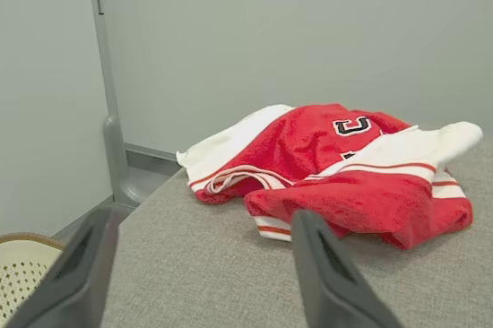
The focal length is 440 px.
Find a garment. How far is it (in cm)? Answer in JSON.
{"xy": [392, 181], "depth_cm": 27.5}
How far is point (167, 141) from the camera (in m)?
1.043
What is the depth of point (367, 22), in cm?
72.5
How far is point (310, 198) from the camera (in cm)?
27.8
